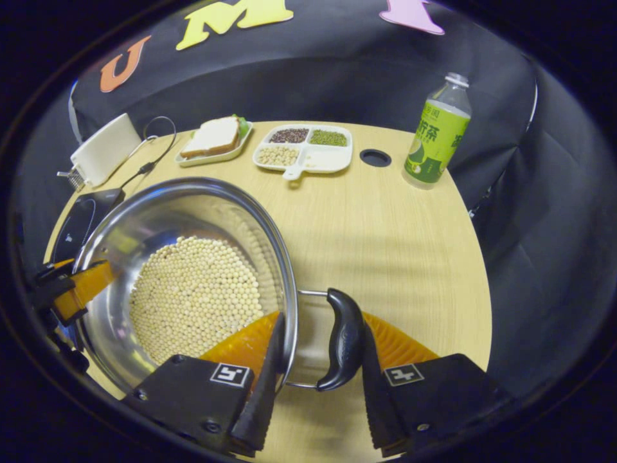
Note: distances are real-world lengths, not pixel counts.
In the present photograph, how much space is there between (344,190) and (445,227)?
0.149m

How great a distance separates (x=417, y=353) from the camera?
0.075m

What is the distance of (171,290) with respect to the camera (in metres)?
0.191

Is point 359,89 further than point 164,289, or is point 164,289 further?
point 359,89

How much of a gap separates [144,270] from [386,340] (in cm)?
27.9

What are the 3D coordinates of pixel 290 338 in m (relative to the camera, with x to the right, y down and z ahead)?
(-0.011, 0.072, 0.108)

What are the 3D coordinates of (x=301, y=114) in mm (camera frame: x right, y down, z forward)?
(-22, -375, 502)

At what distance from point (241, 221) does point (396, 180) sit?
23.1 centimetres

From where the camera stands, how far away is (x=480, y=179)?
543mm

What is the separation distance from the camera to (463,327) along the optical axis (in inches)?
5.96

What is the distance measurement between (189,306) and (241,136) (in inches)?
13.56

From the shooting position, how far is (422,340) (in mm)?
152

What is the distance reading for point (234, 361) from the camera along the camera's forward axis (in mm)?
75

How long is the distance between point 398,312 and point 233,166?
0.342 m

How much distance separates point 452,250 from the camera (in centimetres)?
20.8

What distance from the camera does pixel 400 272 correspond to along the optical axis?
19.9cm

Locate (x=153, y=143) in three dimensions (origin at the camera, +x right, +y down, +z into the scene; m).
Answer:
(-0.469, -0.303, 0.440)

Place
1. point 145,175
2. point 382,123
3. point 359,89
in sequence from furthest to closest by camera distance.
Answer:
point 382,123 > point 359,89 > point 145,175

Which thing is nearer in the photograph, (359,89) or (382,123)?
(359,89)

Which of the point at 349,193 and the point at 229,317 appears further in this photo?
the point at 349,193

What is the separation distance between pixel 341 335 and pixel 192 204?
20.2 cm

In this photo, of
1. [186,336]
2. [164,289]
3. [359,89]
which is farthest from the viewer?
[359,89]

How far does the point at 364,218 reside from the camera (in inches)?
9.61
